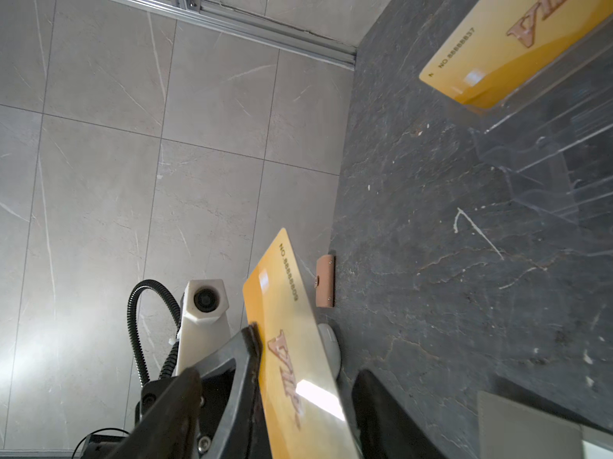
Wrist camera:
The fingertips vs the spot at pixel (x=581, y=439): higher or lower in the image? Higher
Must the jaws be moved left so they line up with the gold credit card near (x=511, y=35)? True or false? False
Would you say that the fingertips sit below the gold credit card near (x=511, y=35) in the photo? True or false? True
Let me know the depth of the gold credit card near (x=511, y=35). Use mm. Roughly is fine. 141
